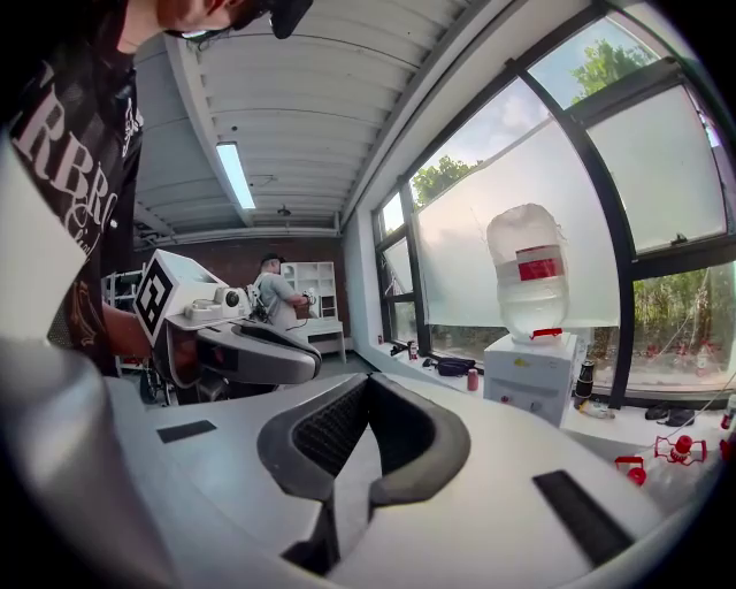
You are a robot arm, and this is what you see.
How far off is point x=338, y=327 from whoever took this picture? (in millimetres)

around 3067 millimetres

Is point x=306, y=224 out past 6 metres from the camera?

no

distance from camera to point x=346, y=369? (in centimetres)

around 257.4 centimetres

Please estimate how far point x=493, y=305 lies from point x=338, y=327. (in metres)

around 2.488 metres

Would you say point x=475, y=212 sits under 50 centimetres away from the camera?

no

